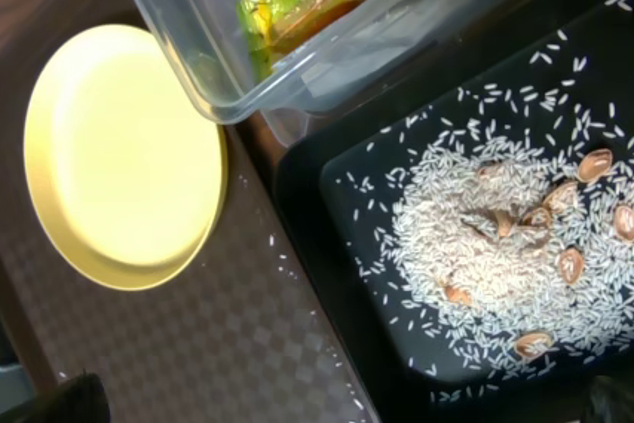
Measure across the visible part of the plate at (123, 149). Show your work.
True size ≈ 18.3 cm
Edge pixels: (47, 63), (189, 262)
Size in the image = √((189 − 47)² + (262 − 63)²) = 244 px
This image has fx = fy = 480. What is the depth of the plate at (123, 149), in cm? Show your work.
Distance from the camera = focal length × true size ÷ size in the image = 480 × 18.3 ÷ 244 = 36.0 cm
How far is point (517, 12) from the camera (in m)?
0.236
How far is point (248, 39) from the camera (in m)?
0.253
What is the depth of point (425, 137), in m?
0.273
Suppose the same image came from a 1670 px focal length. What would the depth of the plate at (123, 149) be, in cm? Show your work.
Distance from the camera = focal length × true size ÷ size in the image = 1670 × 18.3 ÷ 244 = 125.2 cm
